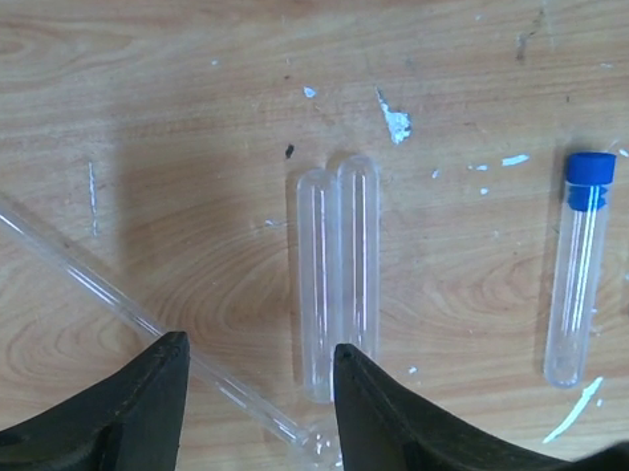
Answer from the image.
**Does the test tube near x=588, y=170 lie closer than 90 millimetres to the tips of the claw?**
no

